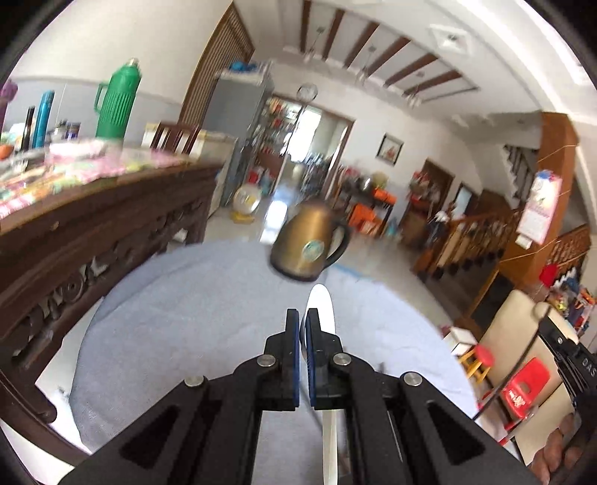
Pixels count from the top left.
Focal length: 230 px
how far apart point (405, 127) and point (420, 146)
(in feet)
roughly 1.8 ft
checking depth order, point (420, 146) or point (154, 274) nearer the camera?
point (154, 274)
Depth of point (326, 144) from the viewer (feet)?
roughly 14.3 ft
